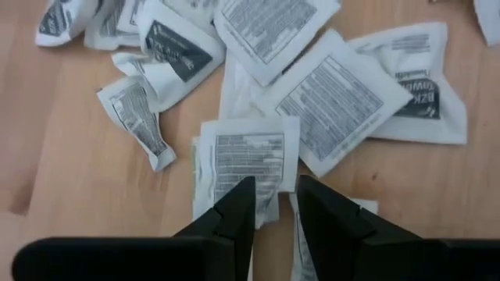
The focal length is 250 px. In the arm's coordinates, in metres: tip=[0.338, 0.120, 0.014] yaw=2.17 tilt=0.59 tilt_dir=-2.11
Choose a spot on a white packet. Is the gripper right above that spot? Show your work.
White packet: pixel (249, 159)
Where the gripper would land: (280, 185)
Offset right in the image ~ -0.015 m
Offset up in the image ~ 0.012 m
Image right, in the arm's axes = (cos(yaw), sin(yaw)) = (cos(2.17), sin(2.17)) = (-0.564, 0.826)
Image up, in the arm's axes = (-sin(yaw), cos(yaw)) = (-0.826, -0.564)
Move = offset right * image right + offset up * image up = -0.015 * (-0.564, 0.826) + 0.012 * (-0.826, -0.564) = (-0.001, -0.019) m
Goal = tip + move = (0.338, 0.120) + (-0.001, -0.019) = (0.337, 0.101) m
Distance to move = sqrt((-0.001)**2 + (-0.019)**2) = 0.019 m
Lined up (within 0.02 m)? 0.019 < 0.02, so yes
